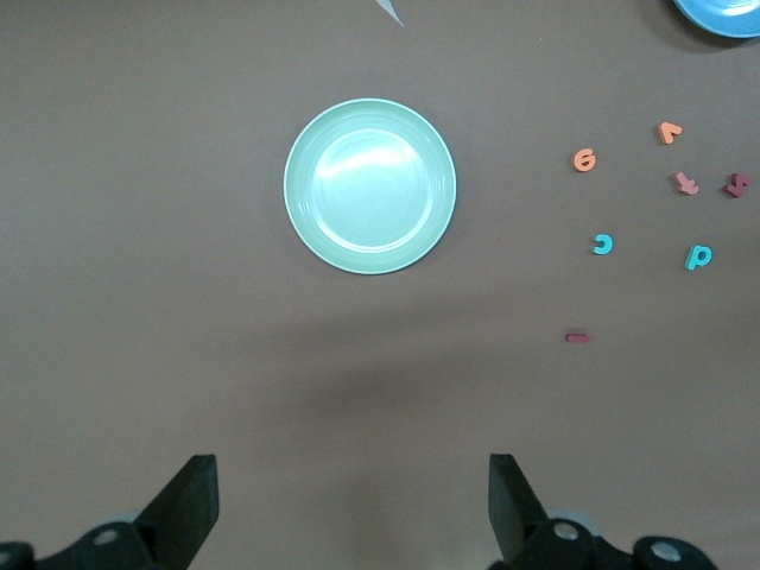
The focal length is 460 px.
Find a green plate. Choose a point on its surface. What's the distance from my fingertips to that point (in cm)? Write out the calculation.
Where the fingertips would meet: pixel (354, 464), depth ≈ 16.4 cm
Green plate: pixel (371, 178), depth ≈ 54.5 cm
Ahead = object depth - fingertip depth = 54.5 - 16.4 = 38.1 cm
Right of the fingertips ≈ -0.5 cm
Down from the fingertips ≈ -19.4 cm
Straight-line distance = √(ahead² + right² + down²) = √(38.1² + (-0.5)² + (-19.4)²) = 42.8 cm
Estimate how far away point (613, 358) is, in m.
0.592
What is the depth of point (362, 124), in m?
0.531
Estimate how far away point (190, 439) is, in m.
0.599
